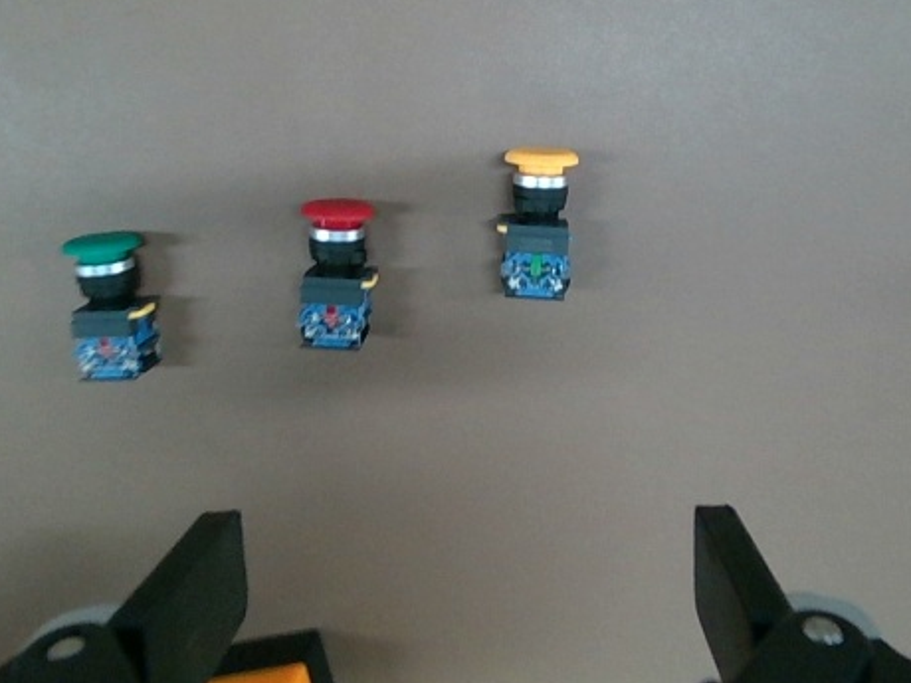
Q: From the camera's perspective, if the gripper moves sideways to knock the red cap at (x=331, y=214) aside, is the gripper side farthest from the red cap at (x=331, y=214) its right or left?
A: right
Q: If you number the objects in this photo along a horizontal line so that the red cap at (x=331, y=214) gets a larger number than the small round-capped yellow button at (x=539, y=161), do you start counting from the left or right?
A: right
